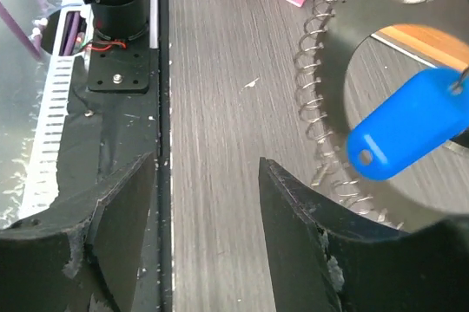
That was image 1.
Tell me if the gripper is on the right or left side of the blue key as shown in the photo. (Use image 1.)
left
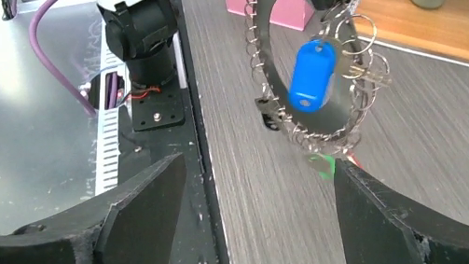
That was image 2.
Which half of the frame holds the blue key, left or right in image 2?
right
